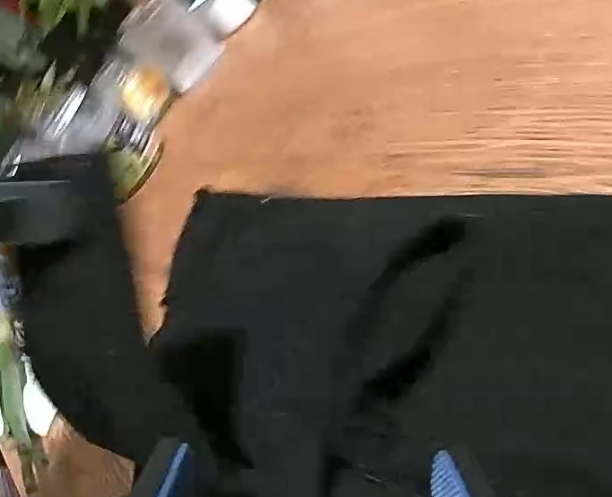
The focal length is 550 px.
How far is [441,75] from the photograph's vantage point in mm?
327

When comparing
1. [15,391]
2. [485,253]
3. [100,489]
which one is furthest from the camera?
[15,391]

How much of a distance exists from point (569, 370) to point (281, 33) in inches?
18.54

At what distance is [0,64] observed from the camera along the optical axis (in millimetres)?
2480

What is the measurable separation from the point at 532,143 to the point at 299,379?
6.18 inches

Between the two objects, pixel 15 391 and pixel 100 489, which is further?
pixel 15 391

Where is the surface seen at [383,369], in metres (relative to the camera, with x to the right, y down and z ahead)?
(0.030, 0.047, 0.211)

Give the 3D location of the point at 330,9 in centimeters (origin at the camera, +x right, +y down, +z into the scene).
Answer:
(2.4, -23.1, 49.6)

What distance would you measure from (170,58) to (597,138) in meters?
0.51

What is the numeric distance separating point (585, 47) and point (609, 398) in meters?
0.20

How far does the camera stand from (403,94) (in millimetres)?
340

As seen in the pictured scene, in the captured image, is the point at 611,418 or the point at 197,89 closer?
the point at 611,418

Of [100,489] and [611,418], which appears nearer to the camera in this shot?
[611,418]

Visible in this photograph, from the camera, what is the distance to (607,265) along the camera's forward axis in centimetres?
17.5

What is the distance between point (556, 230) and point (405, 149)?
132mm

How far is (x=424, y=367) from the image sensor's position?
0.670 feet

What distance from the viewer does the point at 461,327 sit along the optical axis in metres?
0.20

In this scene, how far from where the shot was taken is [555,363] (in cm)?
17.1

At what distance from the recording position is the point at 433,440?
188mm

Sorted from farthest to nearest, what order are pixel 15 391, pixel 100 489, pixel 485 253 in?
pixel 15 391 → pixel 100 489 → pixel 485 253

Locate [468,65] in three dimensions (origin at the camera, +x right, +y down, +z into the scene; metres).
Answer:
(0.099, -0.114, 0.316)

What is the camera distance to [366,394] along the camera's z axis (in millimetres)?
212

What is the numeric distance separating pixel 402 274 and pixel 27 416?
1.239 feet
